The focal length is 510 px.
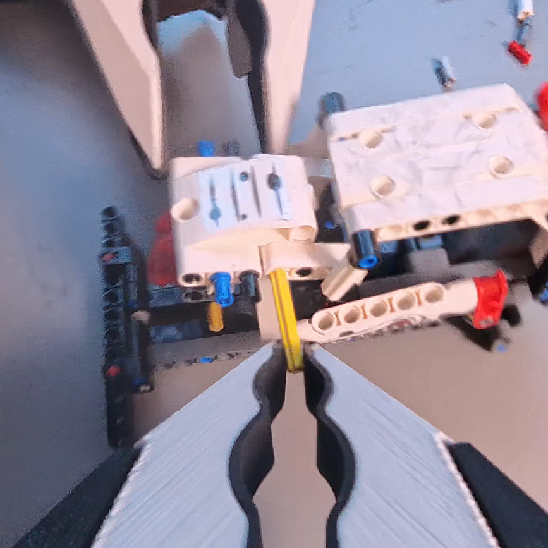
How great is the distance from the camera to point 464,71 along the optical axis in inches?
11.93

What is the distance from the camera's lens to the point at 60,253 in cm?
22.7

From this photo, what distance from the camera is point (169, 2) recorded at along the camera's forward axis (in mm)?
248

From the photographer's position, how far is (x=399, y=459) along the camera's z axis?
85 mm

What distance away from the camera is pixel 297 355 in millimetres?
137

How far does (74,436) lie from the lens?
0.597 feet

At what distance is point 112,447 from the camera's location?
174 millimetres

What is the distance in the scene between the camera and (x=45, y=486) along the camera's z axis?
0.171 m
